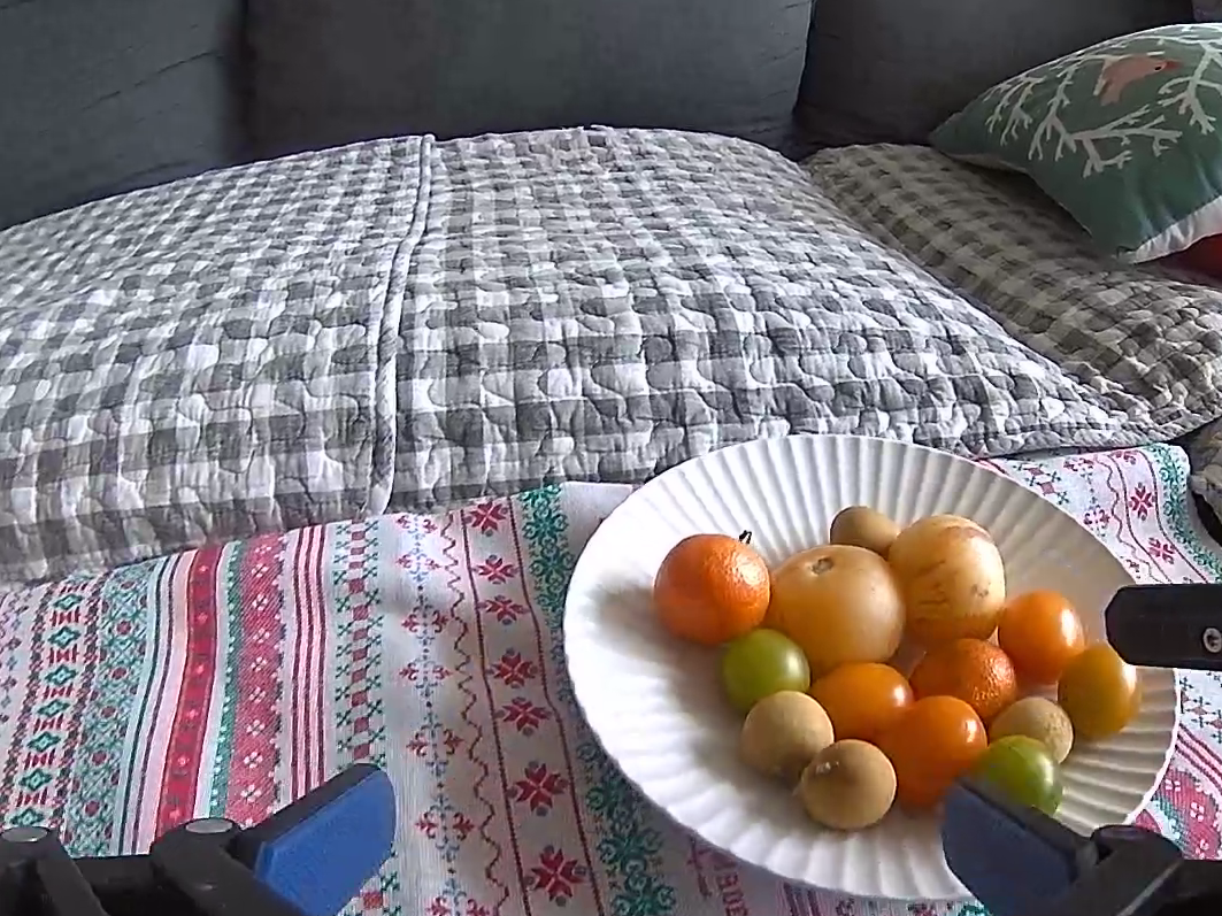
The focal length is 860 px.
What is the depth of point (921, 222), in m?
0.633
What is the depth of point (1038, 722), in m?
0.241
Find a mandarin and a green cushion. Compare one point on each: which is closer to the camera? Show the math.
Mandarin: pixel (713, 587), depth ≈ 27.8 cm
Green cushion: pixel (1155, 116), depth ≈ 45.2 cm
Depths: 27.8 < 45.2
Closer: mandarin
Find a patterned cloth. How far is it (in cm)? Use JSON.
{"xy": [178, 691], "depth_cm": 28.7}
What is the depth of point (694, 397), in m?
0.387
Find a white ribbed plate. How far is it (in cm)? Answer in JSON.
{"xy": [696, 771], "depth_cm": 24.7}
